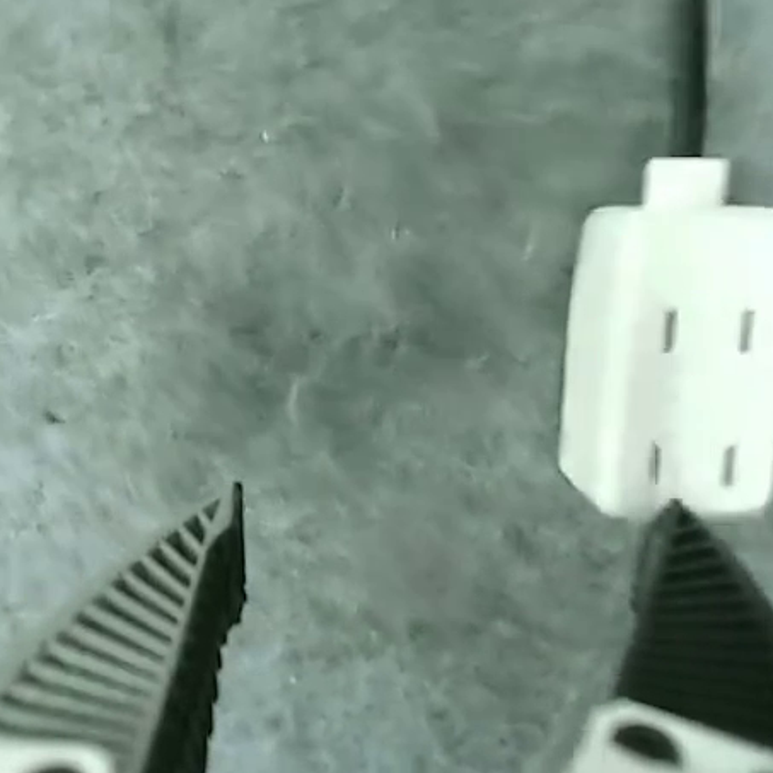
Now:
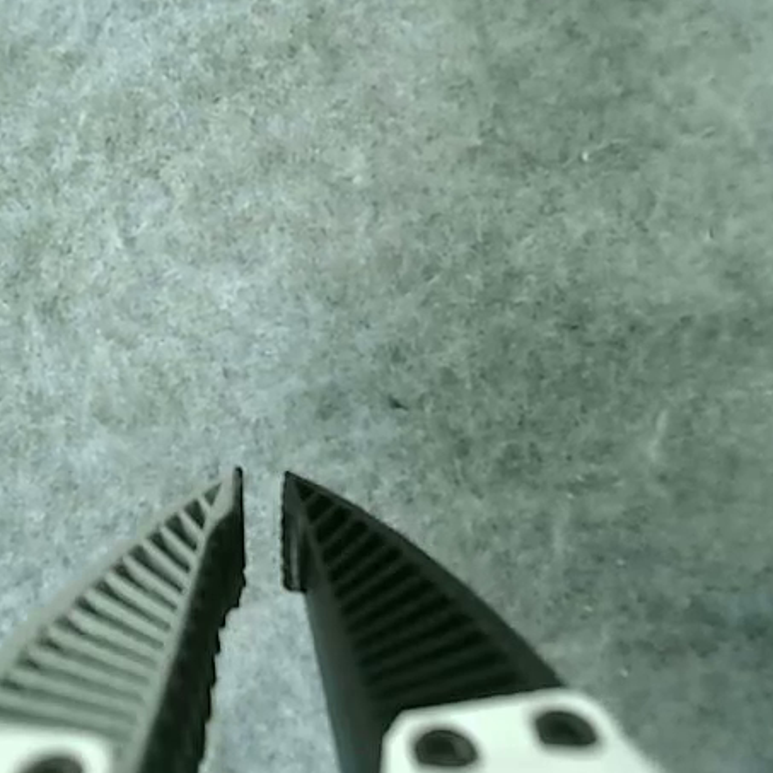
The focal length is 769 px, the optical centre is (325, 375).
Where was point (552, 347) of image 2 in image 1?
[228, 353]
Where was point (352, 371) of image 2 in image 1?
[3, 375]
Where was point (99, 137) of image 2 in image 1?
out of view
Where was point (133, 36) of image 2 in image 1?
out of view
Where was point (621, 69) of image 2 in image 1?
[309, 28]
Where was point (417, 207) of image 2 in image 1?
[73, 182]
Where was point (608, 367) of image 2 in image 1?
[286, 377]
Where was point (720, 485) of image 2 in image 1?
[391, 497]
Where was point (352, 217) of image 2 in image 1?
out of view
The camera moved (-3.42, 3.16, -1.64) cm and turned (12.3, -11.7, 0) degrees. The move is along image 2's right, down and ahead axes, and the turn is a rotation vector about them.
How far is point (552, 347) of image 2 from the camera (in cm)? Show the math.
In image 1: (228, 353)
Lens distortion: small
With the camera's turn undone = (228, 353) rotated by (-12.3, 11.7, 0) degrees = (386, 520)
Shift in y = 520 - 347 = 173 px
Pixels from centre = 520 - 375 = 145 px
Depth = (focal length * move down - pixels from centre * move ahead) / shift = (769 * 3.16 - 145 * (-1.64)) / 173 = (2430.04 - (-237.8)) / 173 = 2667.84 / 173 = 15.4 cm
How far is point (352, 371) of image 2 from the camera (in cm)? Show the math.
In image 1: (3, 375)
Lens distortion: small
With the camera's turn undone = (3, 375) rotated by (-12.3, 11.7, 0) degrees = (171, 538)
Shift in x = 171 - 352 = -181 px
Pixels from centre = 171 - 325 = -154 px
Depth = (focal length * move right - pixels from centre * move ahead) / shift = (769 * (-3.42) - (-154) * (-1.64)) / (-181) = (-2629.98 - 252.56) / (-181) = -2882.54 / (-181) = 15.9 cm
